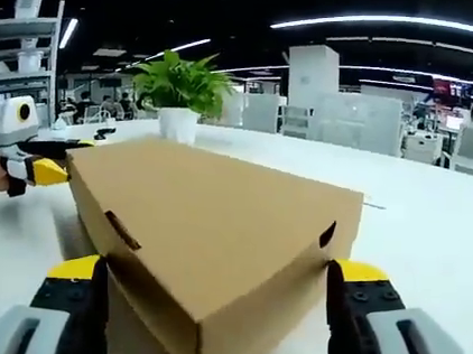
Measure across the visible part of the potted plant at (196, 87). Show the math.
Physical span ≈ 26.7 cm
Edge pixels: (157, 108), (224, 74)
Span in the image = √((224 - 157)² + (108 - 74)²) = 75 px
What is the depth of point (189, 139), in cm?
87.0
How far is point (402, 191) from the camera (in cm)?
38.3
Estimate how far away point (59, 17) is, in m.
1.673
